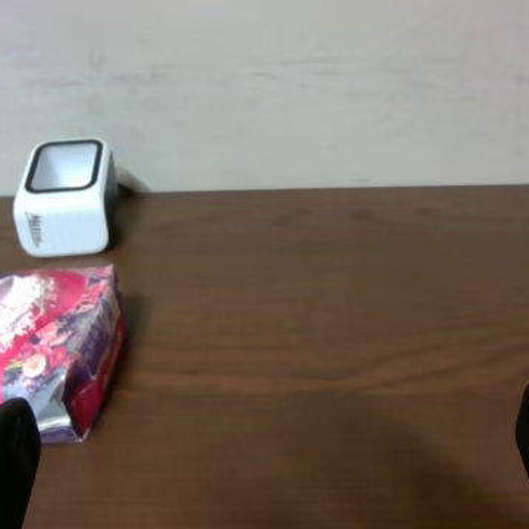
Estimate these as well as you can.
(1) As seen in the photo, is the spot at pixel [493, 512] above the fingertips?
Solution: Nope.
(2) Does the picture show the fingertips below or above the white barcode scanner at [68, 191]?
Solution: Below.
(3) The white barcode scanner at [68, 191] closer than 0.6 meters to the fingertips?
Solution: Yep.
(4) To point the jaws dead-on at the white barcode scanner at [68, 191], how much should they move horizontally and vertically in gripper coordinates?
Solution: Left: 0.197 meters / down: 0.059 meters.
